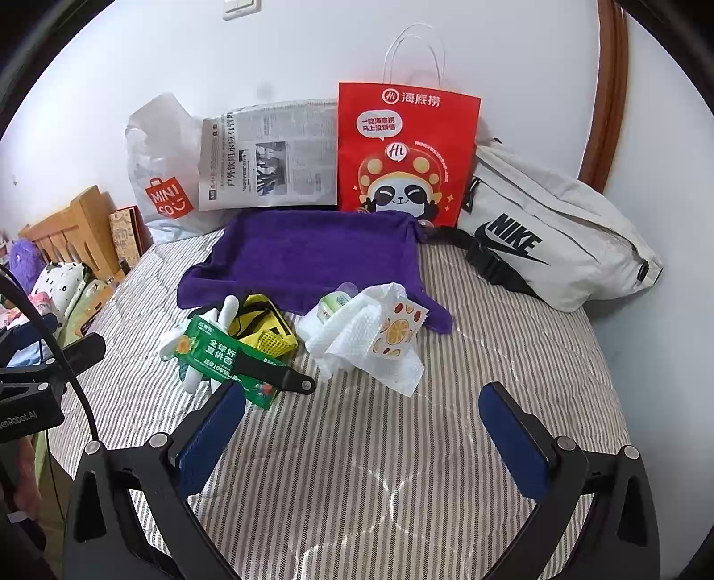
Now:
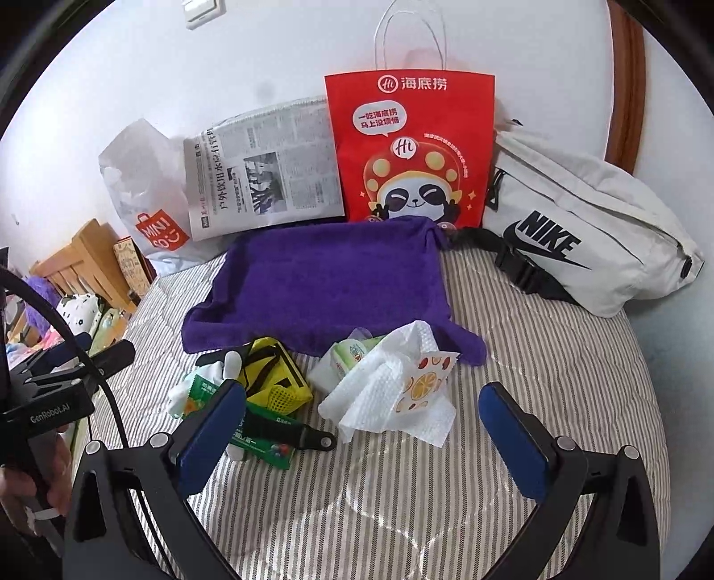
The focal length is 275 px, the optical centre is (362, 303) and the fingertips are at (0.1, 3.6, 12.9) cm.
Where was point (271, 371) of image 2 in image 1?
[262, 321]
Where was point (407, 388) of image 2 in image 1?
[384, 329]
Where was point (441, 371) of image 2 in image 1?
[413, 323]
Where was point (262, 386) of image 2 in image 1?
[253, 331]
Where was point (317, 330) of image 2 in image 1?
[306, 291]
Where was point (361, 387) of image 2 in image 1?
[345, 324]
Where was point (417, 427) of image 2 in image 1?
[389, 375]
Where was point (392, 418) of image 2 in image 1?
[369, 356]
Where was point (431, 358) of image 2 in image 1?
[405, 305]
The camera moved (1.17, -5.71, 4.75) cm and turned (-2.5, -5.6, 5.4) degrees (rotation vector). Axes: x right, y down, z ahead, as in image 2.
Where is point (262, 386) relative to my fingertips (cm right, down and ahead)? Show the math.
In image 1: (253, 331)
Lens distortion: too large to triangulate
Estimated depth: about 26.9 cm
Right of the camera: about -10.7 cm
Down from the camera: about 8.9 cm
Offset = (right, down, depth) - fingertips = (-10.7, 8.9, 26.9) - (0.1, 3.6, 12.9) = (-10.8, 5.3, 14.0) cm
Between the fingers? no
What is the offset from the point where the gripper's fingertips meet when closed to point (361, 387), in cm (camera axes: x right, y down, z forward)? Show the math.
In image 1: (345, 324)
Lens distortion: small
Without the rotation = (345, 324) rotated by (2.5, 5.6, -5.4) degrees = (373, 312)
Parallax in y = 312 - 387 = -75 px
Pixels from centre = 312 - 303 = 9 px
Depth = (focal length * move down - pixels from centre * move ahead) / parallax = (275 * (-5.71) - 9 * 4.75) / (-75) = (-1570.25 - 42.75) / (-75) = -1613 / (-75) = 21.5 cm
Right of the camera: about -0.1 cm
Down from the camera: about 6.8 cm
Offset = (right, down, depth) - fingertips = (-0.1, 6.8, 21.5) - (0.1, 3.6, 12.9) = (-0.2, 3.2, 8.6) cm
Between the fingers? no
